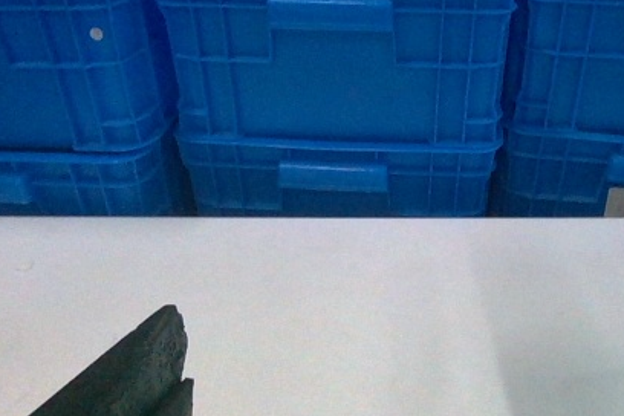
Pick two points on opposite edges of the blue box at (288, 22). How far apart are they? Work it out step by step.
Physical span ~ 29.2 cm
Edges: (166, 21), (507, 25)
Span in the image = sqrt((507 - 166)**2 + (25 - 21)**2) = 341 px
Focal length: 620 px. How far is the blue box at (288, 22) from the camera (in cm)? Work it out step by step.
Depth = focal length * physical span / span in the image = 620 * 29.2 / 341 = 53.1 cm
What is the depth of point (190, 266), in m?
0.508
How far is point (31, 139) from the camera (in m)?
0.554
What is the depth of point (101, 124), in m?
0.539
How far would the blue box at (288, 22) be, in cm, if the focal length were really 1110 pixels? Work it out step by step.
Depth = focal length * physical span / span in the image = 1110 * 29.2 / 341 = 95.0 cm
